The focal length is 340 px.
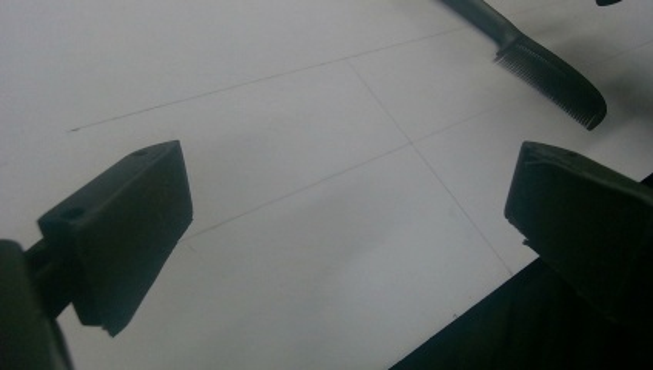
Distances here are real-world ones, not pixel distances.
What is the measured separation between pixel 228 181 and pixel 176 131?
0.05 m

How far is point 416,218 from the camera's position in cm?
21.3

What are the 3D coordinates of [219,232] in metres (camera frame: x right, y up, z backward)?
(-0.059, -0.026, -0.185)

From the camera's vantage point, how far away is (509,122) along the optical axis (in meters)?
0.27

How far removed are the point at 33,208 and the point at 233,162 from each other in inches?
4.09

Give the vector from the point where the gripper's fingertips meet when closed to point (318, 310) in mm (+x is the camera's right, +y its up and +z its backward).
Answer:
(-9, -70, -66)

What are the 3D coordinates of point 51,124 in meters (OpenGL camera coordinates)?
(-0.163, 0.036, -0.196)

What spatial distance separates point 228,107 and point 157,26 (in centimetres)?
9.4

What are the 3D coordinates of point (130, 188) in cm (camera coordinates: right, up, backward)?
(-4.0, -0.1, -6.7)

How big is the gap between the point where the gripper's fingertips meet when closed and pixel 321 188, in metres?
0.10

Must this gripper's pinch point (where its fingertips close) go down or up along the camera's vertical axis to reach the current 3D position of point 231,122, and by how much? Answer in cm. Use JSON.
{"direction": "up", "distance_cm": 3.7}

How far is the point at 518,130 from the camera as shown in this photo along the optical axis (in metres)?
0.27

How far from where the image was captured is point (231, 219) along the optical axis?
18.9cm

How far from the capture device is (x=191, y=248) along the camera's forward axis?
177 millimetres

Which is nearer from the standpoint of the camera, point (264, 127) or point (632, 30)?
point (264, 127)

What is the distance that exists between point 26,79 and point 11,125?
1.45 inches

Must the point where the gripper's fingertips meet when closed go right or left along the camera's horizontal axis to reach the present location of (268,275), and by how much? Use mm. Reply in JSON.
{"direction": "left", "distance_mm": 35}

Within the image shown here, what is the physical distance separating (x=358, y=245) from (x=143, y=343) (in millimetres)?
117

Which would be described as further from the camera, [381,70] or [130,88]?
[381,70]

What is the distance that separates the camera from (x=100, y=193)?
64 millimetres

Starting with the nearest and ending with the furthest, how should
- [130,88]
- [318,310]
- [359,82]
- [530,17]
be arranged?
1. [318,310]
2. [130,88]
3. [359,82]
4. [530,17]

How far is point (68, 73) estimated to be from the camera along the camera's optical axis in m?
0.22

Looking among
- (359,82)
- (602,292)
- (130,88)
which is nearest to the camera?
(602,292)

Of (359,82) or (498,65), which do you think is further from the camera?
(498,65)

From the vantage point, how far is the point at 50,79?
21.1 centimetres

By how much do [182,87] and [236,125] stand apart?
49 millimetres

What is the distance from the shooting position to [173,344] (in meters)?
0.15
